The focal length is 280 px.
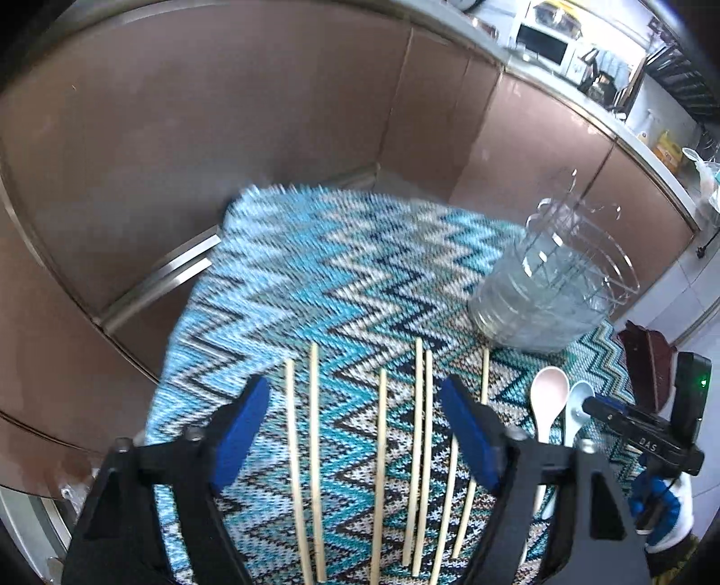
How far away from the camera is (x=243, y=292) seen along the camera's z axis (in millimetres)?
241

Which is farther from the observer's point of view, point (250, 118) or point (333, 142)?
point (333, 142)

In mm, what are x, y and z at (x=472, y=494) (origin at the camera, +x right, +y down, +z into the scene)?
(91, 149, 164)

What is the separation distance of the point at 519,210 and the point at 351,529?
1.082m

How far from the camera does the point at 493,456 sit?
0.210 feet

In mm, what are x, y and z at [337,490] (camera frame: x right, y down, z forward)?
(-13, 131, 161)

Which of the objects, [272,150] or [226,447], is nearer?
[226,447]

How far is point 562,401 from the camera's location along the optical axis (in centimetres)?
20.5

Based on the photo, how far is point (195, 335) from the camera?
0.209m

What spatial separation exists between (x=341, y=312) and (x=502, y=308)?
145 mm

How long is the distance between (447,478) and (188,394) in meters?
0.210

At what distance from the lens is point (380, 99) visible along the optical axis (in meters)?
0.376

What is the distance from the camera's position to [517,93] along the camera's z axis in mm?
601

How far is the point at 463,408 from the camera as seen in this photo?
0.290 feet

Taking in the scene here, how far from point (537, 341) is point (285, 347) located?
9.34 inches

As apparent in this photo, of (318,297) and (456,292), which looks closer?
(318,297)

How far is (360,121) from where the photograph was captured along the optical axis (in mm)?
387

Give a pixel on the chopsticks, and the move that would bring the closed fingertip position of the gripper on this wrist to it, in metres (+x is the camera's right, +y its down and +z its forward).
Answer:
[380, 450], offset (0.018, 0.072, 0.050)
